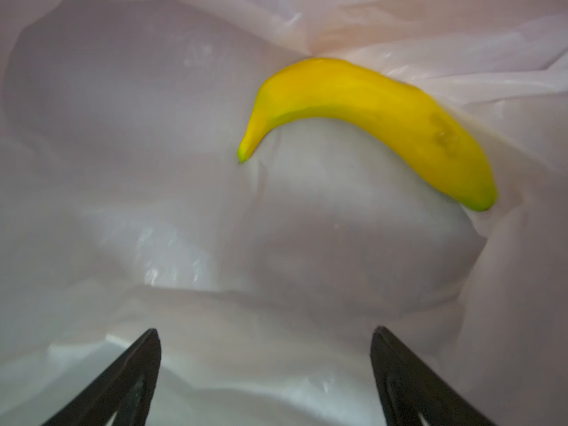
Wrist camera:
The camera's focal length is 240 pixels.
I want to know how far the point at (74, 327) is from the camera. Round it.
I'd say 7 inches.
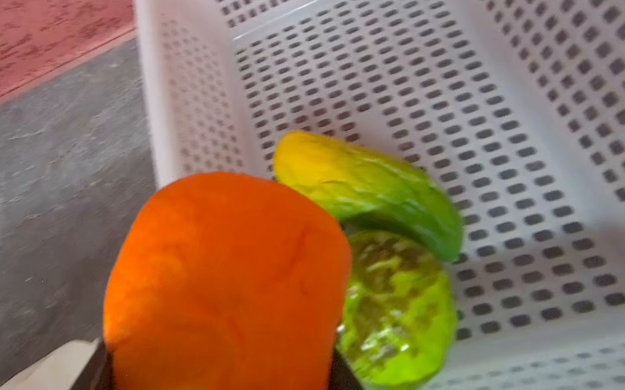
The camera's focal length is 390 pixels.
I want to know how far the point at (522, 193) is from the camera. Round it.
I'd say 12 inches.
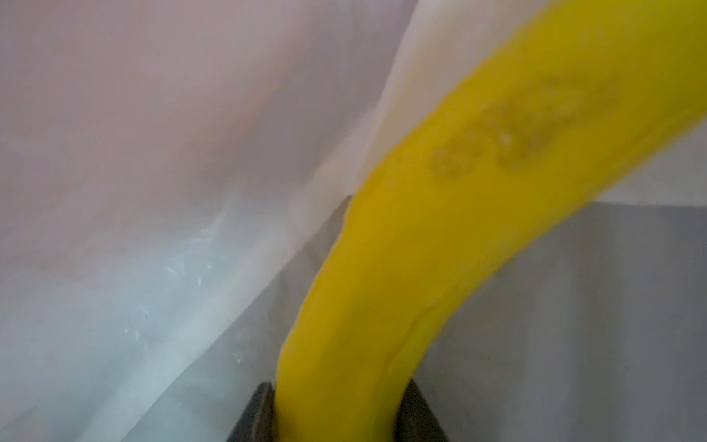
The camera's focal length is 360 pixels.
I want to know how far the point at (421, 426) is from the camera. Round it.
I'd say 3 inches.
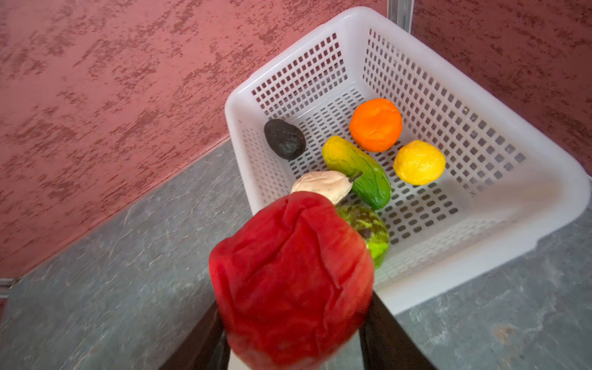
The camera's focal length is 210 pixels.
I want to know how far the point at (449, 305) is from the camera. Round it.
I'd say 9 inches.
